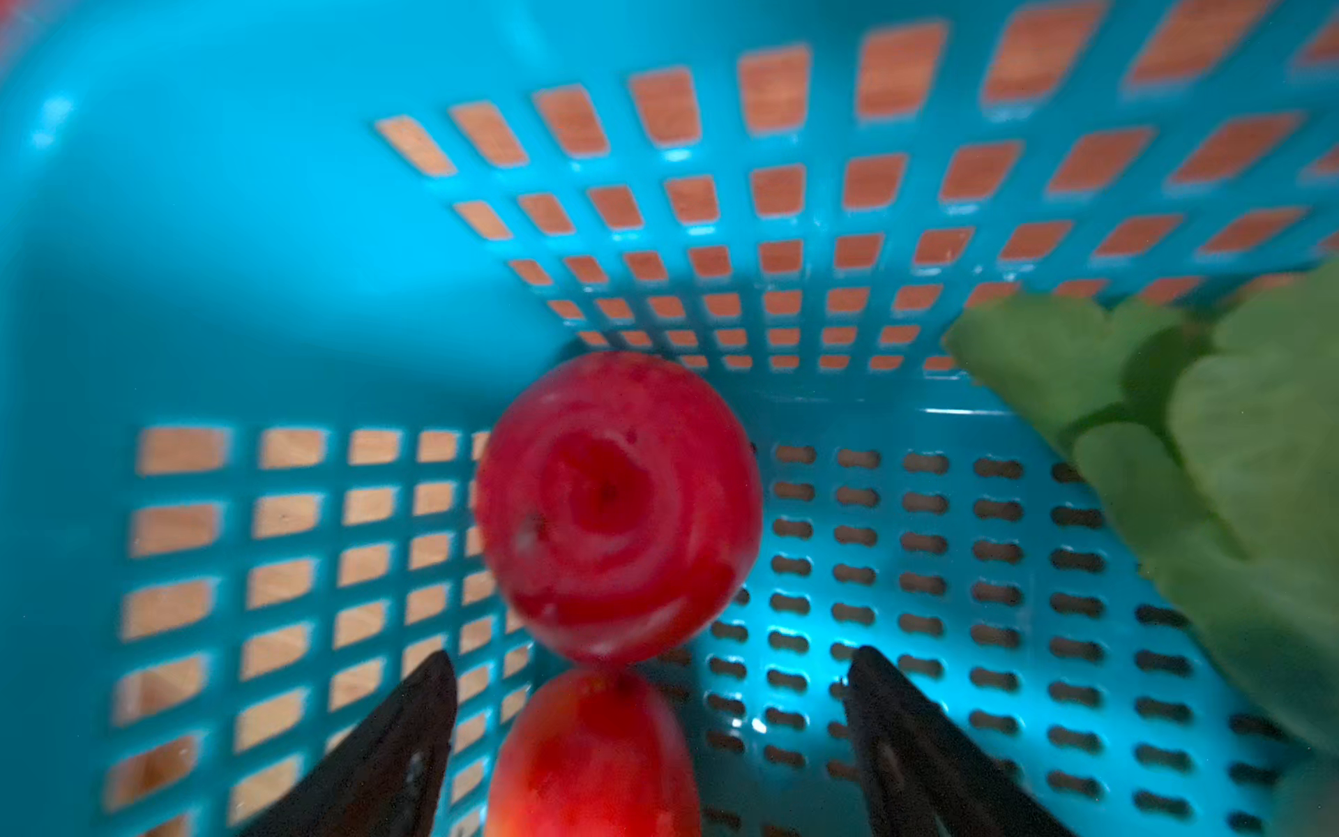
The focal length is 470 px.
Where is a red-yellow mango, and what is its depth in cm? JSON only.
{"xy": [593, 754], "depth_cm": 9.4}
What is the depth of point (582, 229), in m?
0.07
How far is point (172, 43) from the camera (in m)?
0.05
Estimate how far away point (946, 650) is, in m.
0.11
